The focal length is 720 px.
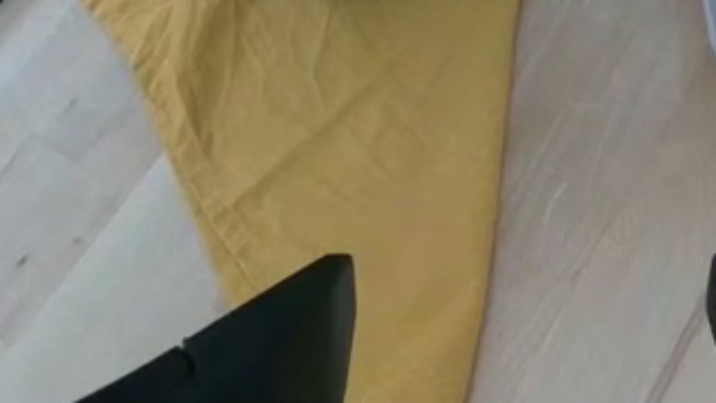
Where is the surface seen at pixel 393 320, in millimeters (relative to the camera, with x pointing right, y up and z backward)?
(16, -50, -304)

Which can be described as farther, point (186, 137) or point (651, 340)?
point (186, 137)

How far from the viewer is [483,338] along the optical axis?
29.2cm

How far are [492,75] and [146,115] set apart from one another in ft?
0.656

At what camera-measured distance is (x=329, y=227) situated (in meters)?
0.340

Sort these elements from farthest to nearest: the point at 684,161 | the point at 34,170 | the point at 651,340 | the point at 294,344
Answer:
the point at 34,170
the point at 684,161
the point at 651,340
the point at 294,344

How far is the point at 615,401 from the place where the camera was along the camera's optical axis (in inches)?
10.32

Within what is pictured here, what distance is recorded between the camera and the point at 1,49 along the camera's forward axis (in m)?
0.499

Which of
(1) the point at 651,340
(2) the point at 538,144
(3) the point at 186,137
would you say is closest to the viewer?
(1) the point at 651,340

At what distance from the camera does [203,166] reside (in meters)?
0.387

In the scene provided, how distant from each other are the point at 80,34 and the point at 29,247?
144 mm

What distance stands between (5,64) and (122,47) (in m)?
0.091

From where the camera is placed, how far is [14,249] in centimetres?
41.7

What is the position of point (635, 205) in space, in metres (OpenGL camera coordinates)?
(0.118, -0.002, -0.288)

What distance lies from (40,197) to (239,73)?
13.0 centimetres

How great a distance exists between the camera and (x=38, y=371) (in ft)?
1.231

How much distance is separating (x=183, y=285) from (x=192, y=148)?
75 millimetres

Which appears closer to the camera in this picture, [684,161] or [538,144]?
[684,161]

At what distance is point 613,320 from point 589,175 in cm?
6.5

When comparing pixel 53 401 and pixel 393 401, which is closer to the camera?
pixel 393 401

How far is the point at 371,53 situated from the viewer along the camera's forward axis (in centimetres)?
37.5

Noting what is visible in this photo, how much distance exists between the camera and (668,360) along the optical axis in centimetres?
26.0

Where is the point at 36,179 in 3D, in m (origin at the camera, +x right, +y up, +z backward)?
(-0.178, 0.013, -0.434)
